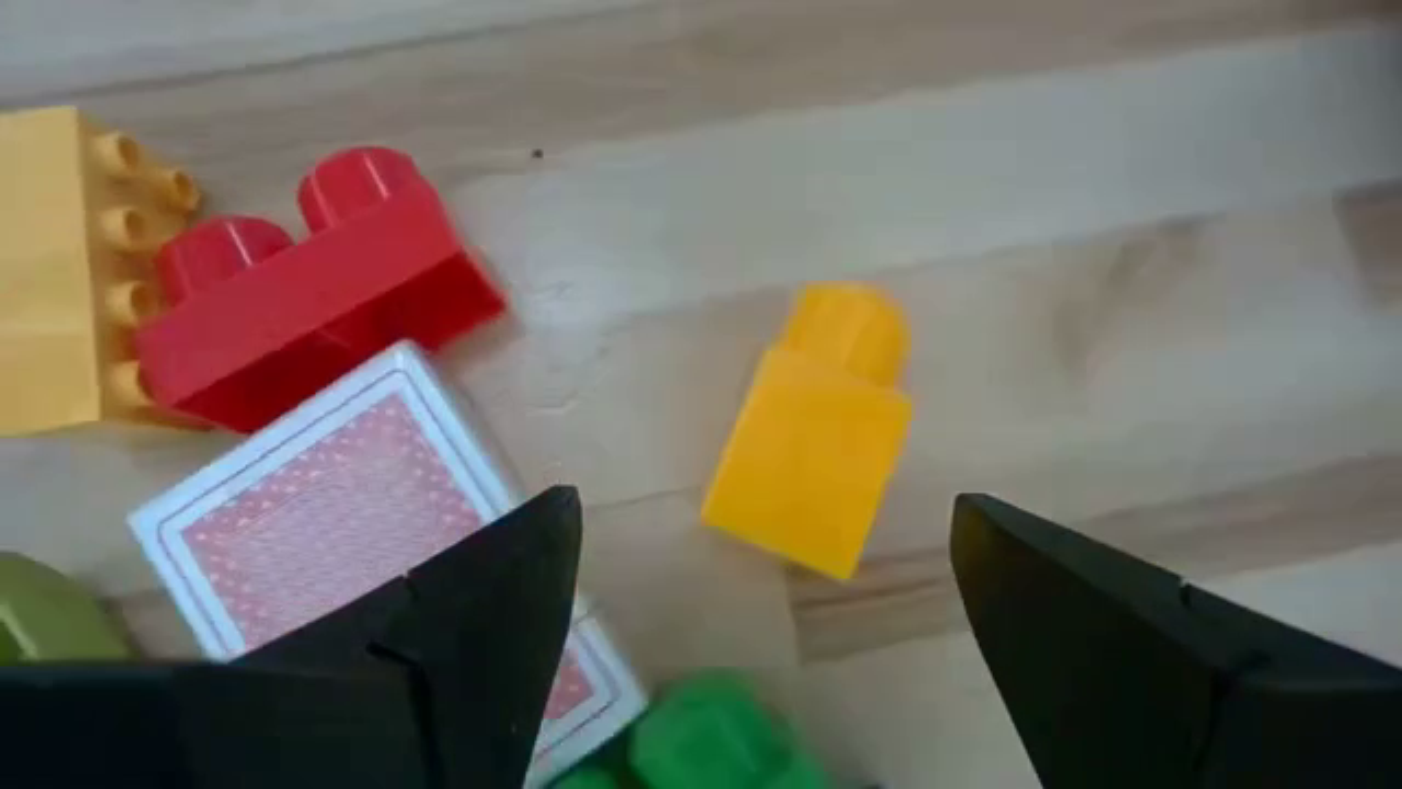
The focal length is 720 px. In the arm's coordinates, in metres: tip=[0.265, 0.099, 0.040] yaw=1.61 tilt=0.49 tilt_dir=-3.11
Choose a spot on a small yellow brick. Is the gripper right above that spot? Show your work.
Small yellow brick: at (811, 452)
Spot straight below the gripper: (756, 512)
Offset right in the picture: about 0.010 m
Offset up in the picture: about 0.011 m
Picture right, in the arm's axes = (cos(yaw), sin(yaw)) = (cos(1.61), sin(1.61)) = (-0.039, 0.999)
Picture up, in the arm's axes = (-sin(yaw), cos(yaw)) = (-0.999, -0.039)
Move = offset right * picture right + offset up * picture up = 0.010 * (-0.039, 0.999) + 0.011 * (-0.999, -0.039) = (-0.011, 0.010) m
Goal = tip + move = (0.265, 0.099) + (-0.011, 0.010) = (0.254, 0.109) m
Length of the move = sqrt((-0.011)^2 + 0.010^2) = 0.015 m
Lined up (within 0.02 m)? 0.015 < 0.02, so yes
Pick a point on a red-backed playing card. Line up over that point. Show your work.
Red-backed playing card: at (331, 527)
Spot straight below the gripper: (756, 512)
Offset right in the picture: about -0.083 m
Offset up in the picture: about -0.005 m
Picture right, in the arm's axes = (cos(yaw), sin(yaw)) = (cos(1.61), sin(1.61)) = (-0.039, 0.999)
Picture up, in the arm's axes = (-sin(yaw), cos(yaw)) = (-0.999, -0.039)
Move = offset right * picture right + offset up * picture up = -0.083 * (-0.039, 0.999) + (-0.005) * (-0.999, -0.039) = (0.008, -0.083) m
Goal = tip + move = (0.265, 0.099) + (0.008, -0.083) = (0.273, 0.016) m
Length of the move = sqrt(0.008^2 + (-0.083)^2) = 0.083 m
Lined up before the move (within 0.02 m)? 0.083 >= 0.02, so no
